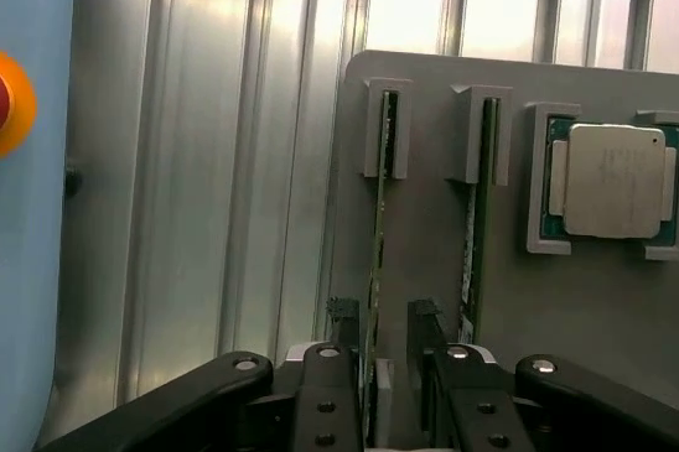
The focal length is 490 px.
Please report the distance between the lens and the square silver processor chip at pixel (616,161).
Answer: Its depth is about 184 millimetres.
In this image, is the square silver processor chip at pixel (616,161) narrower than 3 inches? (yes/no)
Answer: Yes
